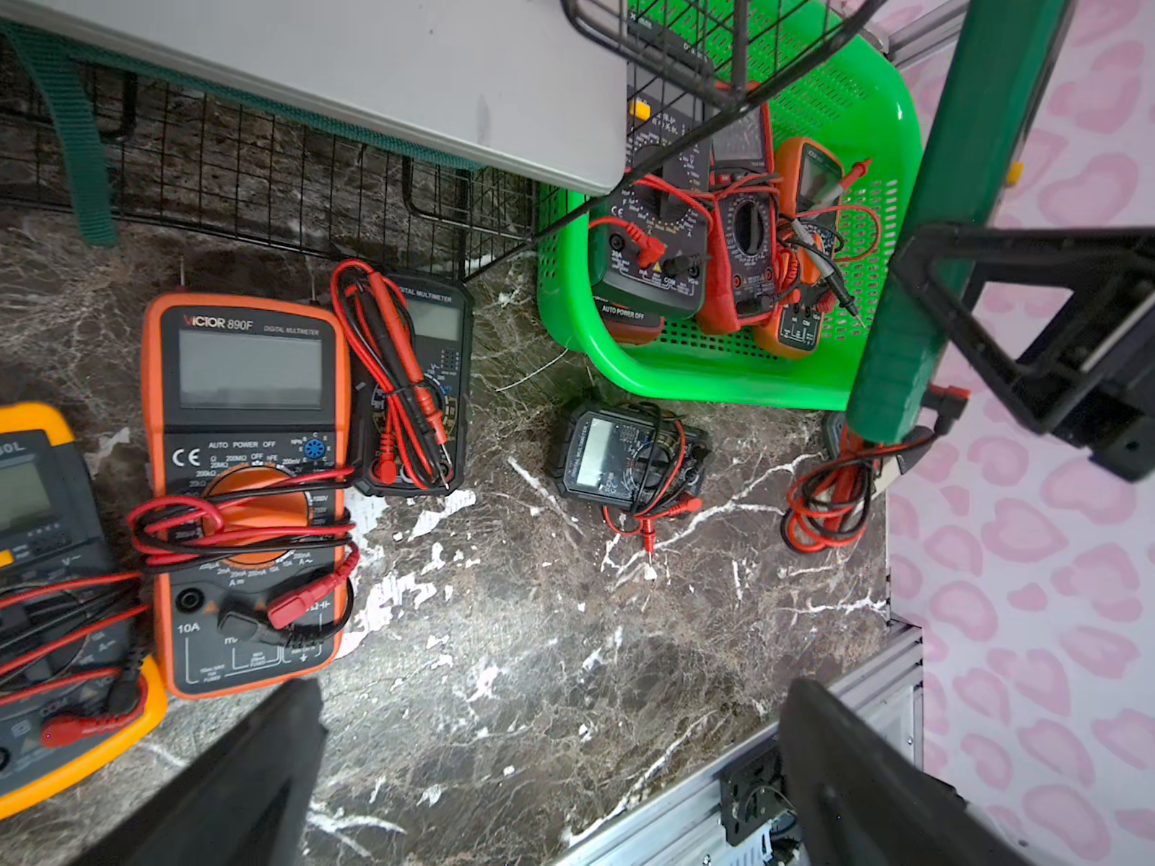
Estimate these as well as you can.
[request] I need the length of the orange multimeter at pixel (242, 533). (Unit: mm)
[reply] About 170 millimetres.
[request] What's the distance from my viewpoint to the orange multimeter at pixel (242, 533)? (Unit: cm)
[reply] About 20.8 centimetres.
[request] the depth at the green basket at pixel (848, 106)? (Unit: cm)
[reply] About 40.5 centimetres.
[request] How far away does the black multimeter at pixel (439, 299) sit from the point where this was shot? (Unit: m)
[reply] About 0.279 metres.
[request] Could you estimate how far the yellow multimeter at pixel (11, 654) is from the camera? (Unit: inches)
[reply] About 7.1 inches.
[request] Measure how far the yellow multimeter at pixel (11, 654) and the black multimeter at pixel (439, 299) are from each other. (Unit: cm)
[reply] About 22.6 centimetres.
